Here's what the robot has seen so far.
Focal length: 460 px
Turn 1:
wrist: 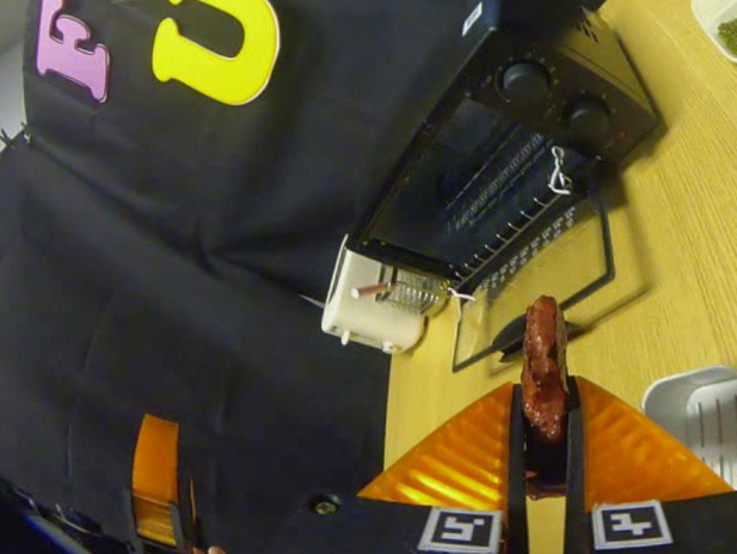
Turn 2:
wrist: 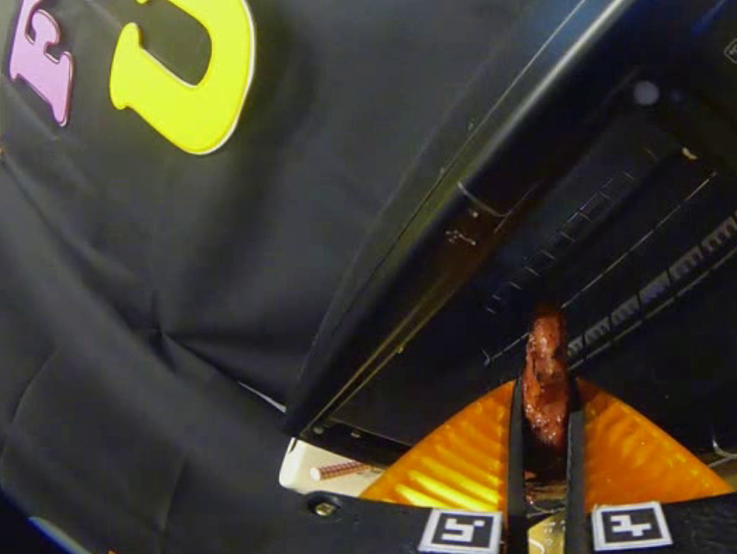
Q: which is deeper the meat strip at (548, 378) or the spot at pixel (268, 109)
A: the spot at pixel (268, 109)
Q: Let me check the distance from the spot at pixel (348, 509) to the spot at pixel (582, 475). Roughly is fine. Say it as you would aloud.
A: five centimetres
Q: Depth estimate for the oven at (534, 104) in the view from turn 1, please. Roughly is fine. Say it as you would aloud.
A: thirty centimetres
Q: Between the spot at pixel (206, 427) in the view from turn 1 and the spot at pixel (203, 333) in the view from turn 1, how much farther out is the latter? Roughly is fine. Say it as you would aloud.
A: twenty centimetres
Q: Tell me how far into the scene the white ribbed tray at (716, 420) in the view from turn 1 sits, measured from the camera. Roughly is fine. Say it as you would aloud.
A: eighteen centimetres
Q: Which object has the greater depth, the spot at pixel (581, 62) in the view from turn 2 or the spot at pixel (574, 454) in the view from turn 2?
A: the spot at pixel (574, 454) in the view from turn 2
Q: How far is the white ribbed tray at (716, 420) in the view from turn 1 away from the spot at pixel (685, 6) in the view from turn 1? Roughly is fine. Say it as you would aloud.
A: forty-five centimetres
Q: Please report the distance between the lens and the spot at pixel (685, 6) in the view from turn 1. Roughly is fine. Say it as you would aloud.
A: twenty-nine centimetres
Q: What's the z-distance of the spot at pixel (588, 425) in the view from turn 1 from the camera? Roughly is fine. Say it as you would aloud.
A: ten centimetres
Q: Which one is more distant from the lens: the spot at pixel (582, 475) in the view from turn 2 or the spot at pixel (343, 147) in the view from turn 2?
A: the spot at pixel (343, 147) in the view from turn 2
